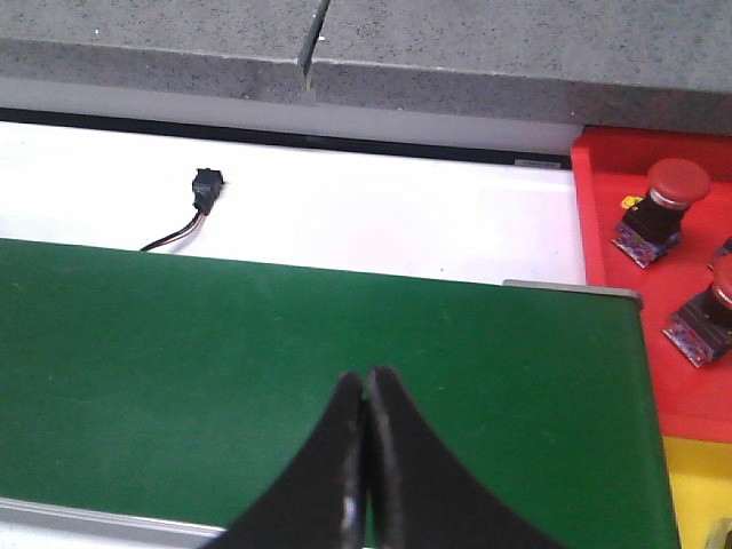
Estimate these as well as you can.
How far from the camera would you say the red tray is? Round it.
46cm.

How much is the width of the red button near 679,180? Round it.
4cm.

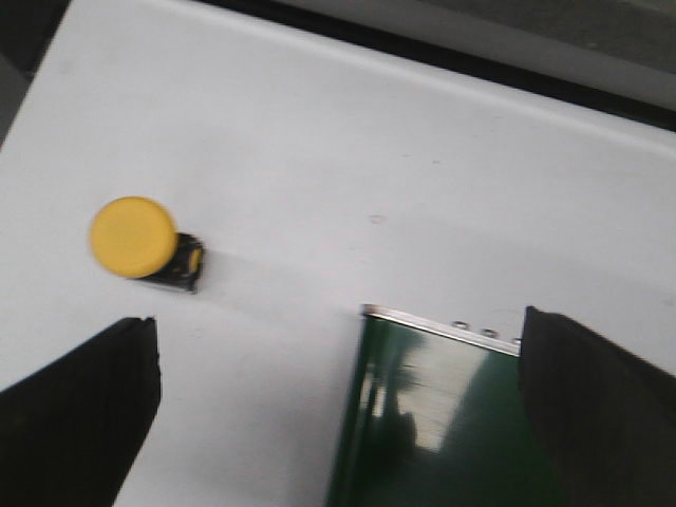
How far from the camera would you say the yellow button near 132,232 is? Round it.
23cm.

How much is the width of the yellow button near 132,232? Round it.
4cm.

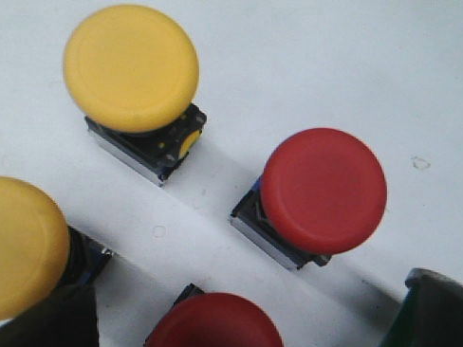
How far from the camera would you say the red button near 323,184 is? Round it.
14cm.

